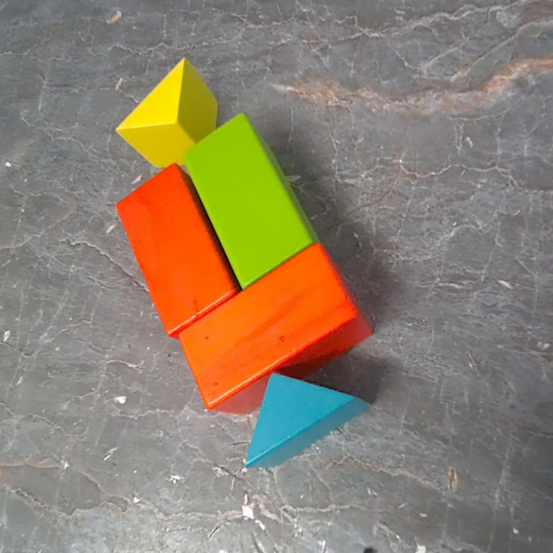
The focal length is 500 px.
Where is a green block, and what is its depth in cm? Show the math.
Pixel: (248, 198)
Opposite edges: (209, 218), (284, 178)
Size in the image = √((284 − 209)² + (218 − 178)²) = 85 px
Real size ≈ 3.1 cm
Depth = focal length × real size / size in the image = 500 × 3.1 / 85 = 18.2 cm
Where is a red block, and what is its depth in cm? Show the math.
Pixel: (163, 216)
Opposite edges: (140, 265), (214, 232)
Size in the image = √((214 − 140)² + (265 − 232)²) = 81 px
Real size ≈ 3.1 cm
Depth = focal length × real size / size in the image = 500 × 3.1 / 81 = 19.1 cm
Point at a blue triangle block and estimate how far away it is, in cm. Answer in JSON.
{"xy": [302, 409], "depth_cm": 16.1}
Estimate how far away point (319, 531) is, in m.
0.181
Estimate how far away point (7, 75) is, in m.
0.275
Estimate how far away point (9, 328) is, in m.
0.236
